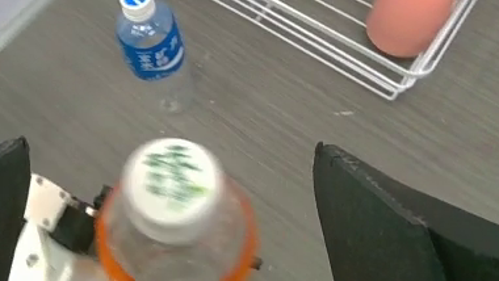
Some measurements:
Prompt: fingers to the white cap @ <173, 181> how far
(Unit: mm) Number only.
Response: 12

